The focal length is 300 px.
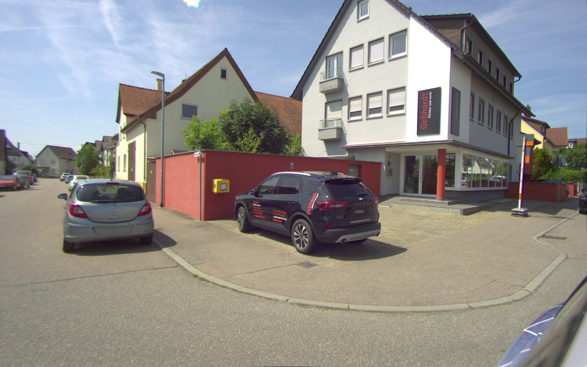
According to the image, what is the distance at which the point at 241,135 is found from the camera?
46.6ft

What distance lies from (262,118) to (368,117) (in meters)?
6.06

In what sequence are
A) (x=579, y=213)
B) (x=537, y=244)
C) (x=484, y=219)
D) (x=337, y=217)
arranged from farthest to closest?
(x=579, y=213)
(x=484, y=219)
(x=537, y=244)
(x=337, y=217)

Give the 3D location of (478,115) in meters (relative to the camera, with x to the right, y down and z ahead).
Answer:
(10.27, -3.38, 16.55)

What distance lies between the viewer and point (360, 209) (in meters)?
6.12

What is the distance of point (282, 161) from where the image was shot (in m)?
12.2

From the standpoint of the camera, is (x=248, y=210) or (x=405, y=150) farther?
(x=405, y=150)

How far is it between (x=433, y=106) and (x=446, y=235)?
25.2 ft

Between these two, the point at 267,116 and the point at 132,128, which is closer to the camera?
the point at 267,116

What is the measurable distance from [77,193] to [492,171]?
22.7 metres

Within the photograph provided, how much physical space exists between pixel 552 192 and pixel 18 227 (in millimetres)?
27486

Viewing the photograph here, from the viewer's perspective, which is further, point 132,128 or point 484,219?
point 132,128

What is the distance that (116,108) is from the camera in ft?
96.8

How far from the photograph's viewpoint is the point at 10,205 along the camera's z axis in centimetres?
1428

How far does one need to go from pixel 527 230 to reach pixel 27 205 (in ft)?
67.5

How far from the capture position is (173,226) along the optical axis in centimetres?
935

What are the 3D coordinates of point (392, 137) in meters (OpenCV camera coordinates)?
(5.26, -2.07, 15.54)

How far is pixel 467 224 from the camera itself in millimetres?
9902

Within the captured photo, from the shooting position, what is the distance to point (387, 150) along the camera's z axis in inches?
626

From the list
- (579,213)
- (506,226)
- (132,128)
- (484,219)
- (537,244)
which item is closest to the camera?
(537,244)

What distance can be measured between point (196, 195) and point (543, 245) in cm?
1027

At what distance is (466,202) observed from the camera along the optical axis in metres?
14.5

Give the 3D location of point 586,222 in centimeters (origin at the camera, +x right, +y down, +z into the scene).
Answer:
(1071, 146, 1095)
